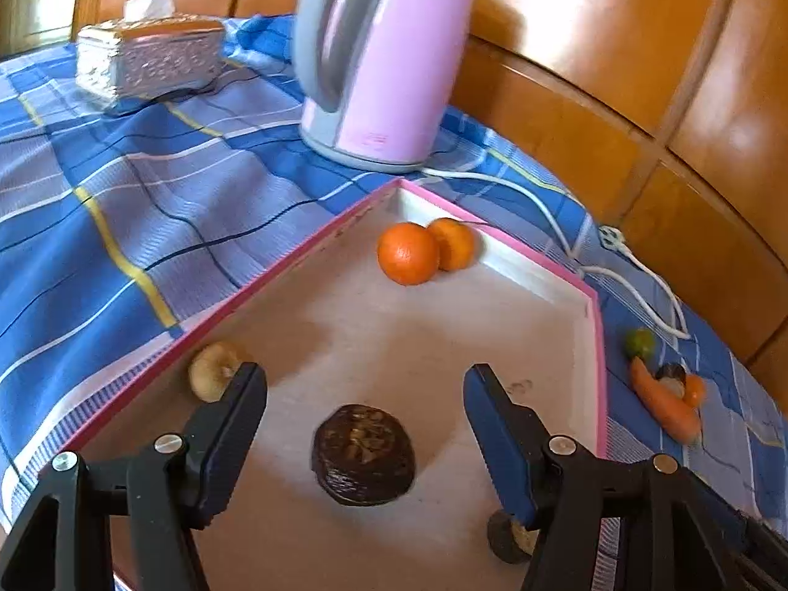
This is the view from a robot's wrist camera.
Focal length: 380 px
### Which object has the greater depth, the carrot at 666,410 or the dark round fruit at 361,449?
the carrot

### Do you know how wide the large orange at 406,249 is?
1.5 in

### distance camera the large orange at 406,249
8.9 in

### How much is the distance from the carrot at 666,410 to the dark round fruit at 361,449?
10.5 in

